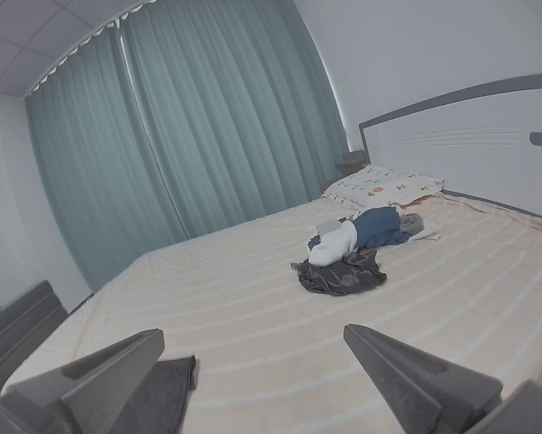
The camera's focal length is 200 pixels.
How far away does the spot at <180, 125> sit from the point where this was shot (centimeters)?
About 156.2 centimeters from the camera.
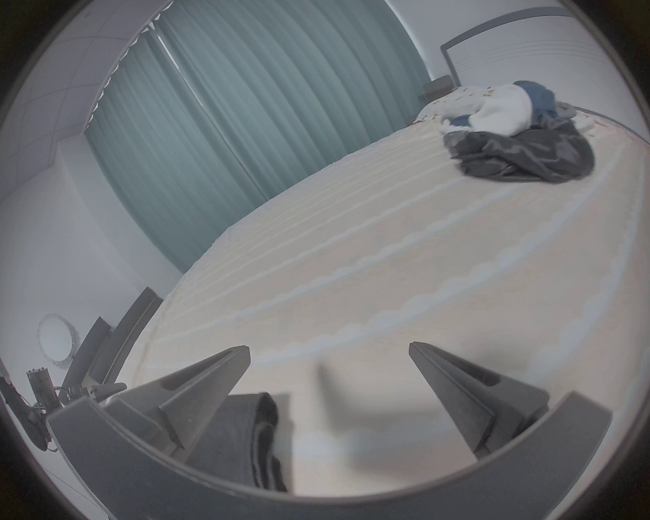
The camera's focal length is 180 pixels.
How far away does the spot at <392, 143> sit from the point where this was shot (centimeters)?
About 63.3 centimeters from the camera.
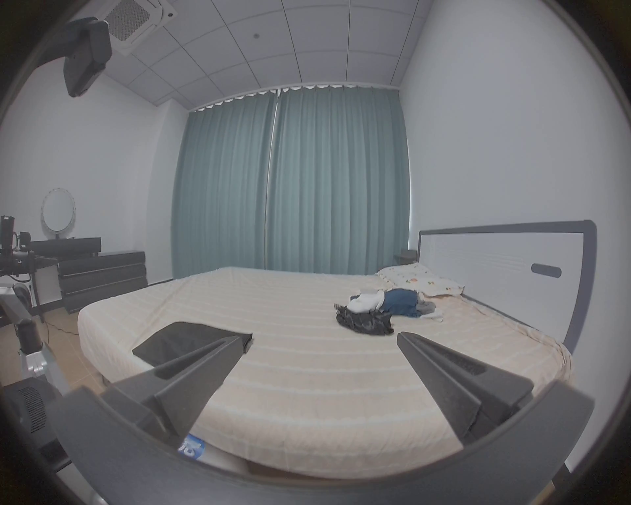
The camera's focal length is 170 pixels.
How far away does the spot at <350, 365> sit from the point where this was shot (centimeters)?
About 41.1 centimeters from the camera.
